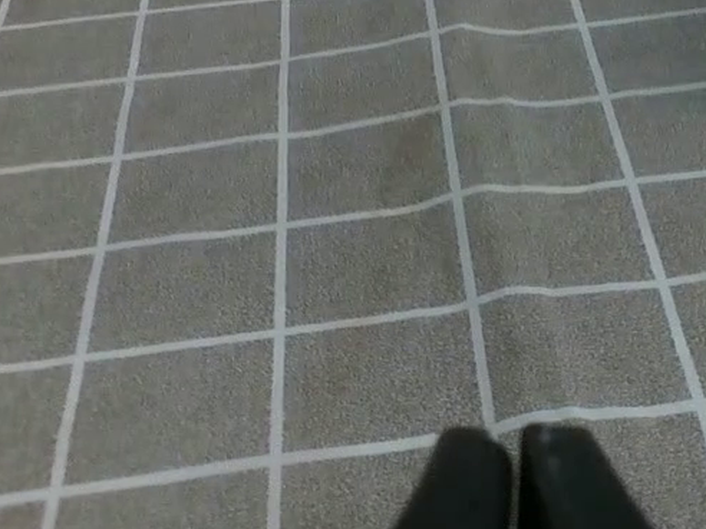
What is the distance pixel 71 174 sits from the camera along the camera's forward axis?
0.377 metres

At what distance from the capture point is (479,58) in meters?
0.390

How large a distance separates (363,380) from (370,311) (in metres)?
0.022

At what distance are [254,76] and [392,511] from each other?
0.172 metres

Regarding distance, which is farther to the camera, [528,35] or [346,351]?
[528,35]

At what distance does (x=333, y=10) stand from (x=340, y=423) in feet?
0.576

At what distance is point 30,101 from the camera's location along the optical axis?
407 mm

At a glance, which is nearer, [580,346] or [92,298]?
[580,346]

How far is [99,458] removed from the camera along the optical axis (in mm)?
298

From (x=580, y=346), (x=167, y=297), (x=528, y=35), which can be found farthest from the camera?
(x=528, y=35)

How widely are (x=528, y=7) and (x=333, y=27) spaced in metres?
0.063

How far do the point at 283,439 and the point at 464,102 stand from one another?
127 mm

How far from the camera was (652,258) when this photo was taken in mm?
318

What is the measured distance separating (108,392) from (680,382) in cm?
13.3

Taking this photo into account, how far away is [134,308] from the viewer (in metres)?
0.332

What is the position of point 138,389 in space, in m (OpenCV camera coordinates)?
(-0.050, 0.029, 0.312)

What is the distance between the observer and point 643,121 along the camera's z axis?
0.359 meters

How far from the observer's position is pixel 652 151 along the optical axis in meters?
0.349

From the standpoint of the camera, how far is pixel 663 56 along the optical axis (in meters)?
0.381

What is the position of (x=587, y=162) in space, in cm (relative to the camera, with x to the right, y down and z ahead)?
(6.4, -2.8, 35.0)

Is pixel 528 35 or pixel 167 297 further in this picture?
pixel 528 35

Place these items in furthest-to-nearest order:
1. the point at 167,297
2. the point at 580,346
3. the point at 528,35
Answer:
the point at 528,35, the point at 167,297, the point at 580,346

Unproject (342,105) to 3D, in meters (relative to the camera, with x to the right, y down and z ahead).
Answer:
(-0.003, -0.047, 0.384)
